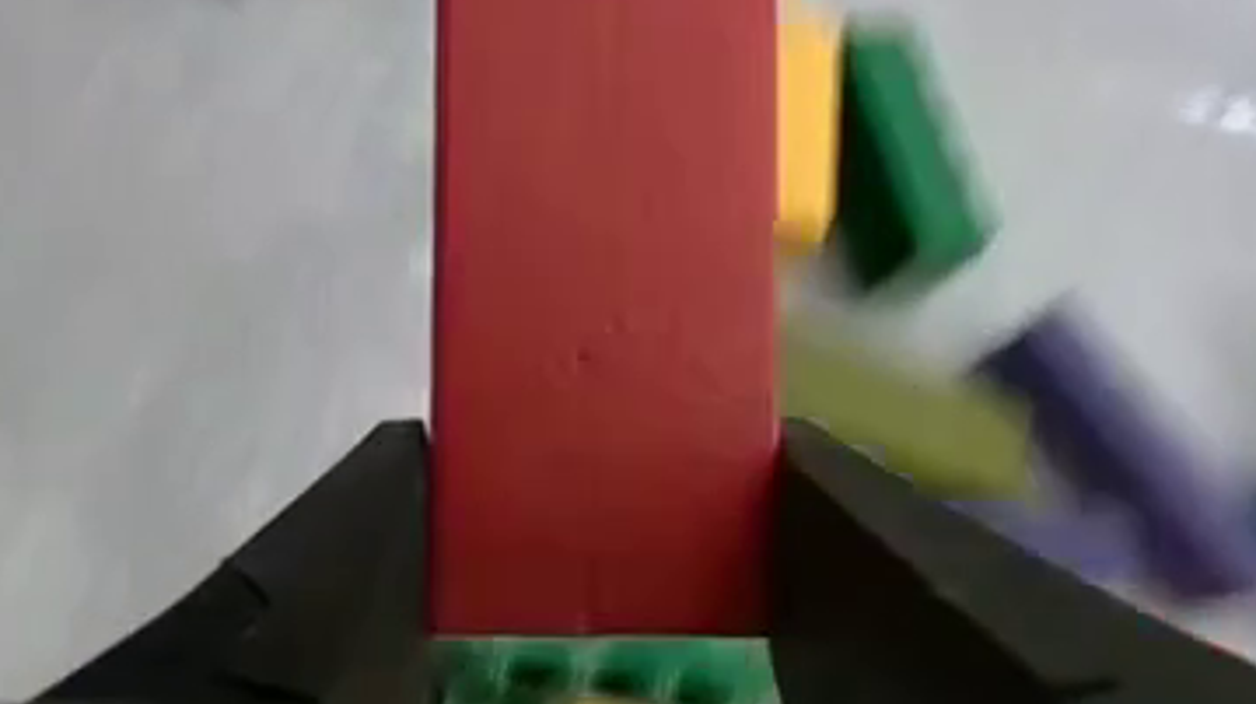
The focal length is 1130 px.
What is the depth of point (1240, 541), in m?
0.25
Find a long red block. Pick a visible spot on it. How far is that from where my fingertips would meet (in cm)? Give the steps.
Where the fingertips would meet: pixel (571, 486), depth: about 10.9 cm
Long red block: pixel (610, 274), depth: about 9.7 cm
Forward = object depth - fingertip depth = 9.7 - 10.9 = -1.2 cm
Right of the fingertips: about 0.2 cm
Down from the fingertips: about -2.0 cm
Straight-line distance = sqrt(forward^2 + right^2 + down^2) = sqrt((-1.2)^2 + 0.2^2 + (-2.0)^2) = 2.3 cm
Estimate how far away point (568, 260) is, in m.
0.10
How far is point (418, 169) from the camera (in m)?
0.28
